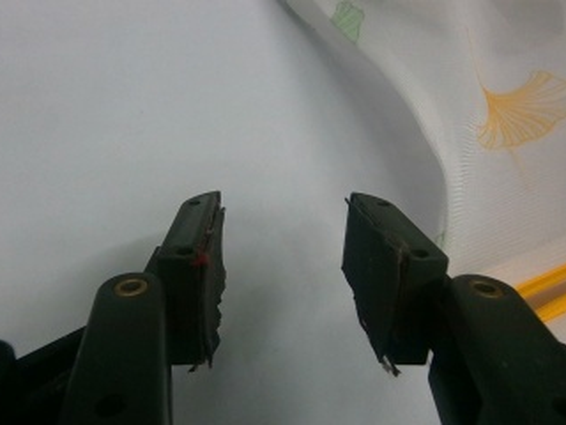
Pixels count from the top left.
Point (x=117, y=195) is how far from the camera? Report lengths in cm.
It's about 13.8 centimetres away.
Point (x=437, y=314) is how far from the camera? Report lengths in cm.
It's about 7.4 centimetres away.
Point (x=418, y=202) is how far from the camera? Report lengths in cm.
It's about 16.5 centimetres away.
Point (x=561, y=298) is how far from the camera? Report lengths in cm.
It's about 15.4 centimetres away.
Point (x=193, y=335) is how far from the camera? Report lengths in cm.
It's about 7.5 centimetres away.
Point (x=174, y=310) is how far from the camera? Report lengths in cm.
It's about 7.4 centimetres away.
